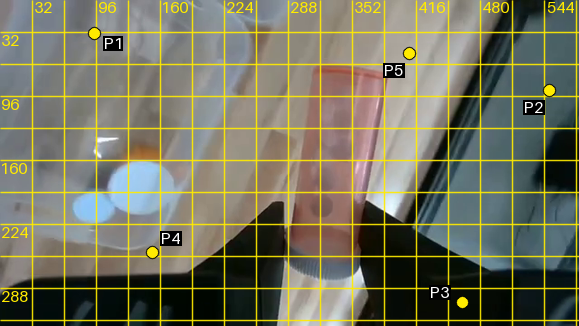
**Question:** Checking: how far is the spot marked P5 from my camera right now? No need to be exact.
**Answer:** Approximately 390 millimeters.

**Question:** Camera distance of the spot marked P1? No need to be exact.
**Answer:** Approximately 240 millimeters.

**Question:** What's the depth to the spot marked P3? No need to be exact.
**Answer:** Approximately 46 millimeters.

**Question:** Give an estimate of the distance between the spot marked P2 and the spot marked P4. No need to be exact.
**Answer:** Approximately 640 millimeters.

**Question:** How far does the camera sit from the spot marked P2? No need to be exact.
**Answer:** Approximately 485 millimeters.

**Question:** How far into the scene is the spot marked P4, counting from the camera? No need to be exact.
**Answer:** Approximately 311 millimeters.

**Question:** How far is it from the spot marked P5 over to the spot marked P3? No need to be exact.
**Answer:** Approximately 403 millimeters.

